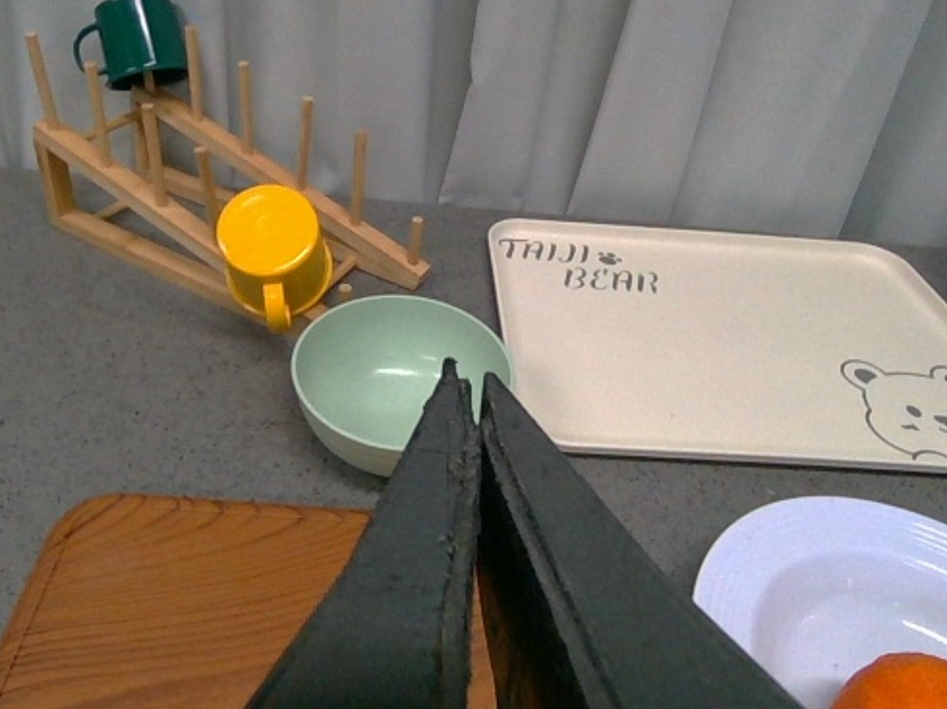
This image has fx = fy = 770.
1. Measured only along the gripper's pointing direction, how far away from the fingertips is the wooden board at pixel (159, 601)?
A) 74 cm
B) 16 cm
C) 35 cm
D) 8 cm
B
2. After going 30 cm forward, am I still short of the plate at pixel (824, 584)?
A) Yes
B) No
B
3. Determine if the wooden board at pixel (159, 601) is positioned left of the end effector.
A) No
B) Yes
B
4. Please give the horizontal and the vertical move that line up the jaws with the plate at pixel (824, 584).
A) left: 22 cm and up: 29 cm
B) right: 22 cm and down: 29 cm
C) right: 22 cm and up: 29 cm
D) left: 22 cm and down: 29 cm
B
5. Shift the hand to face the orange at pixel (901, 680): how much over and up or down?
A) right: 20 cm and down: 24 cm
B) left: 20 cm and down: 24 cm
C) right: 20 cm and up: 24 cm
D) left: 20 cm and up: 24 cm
A
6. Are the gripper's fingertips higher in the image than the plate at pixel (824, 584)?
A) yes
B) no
A
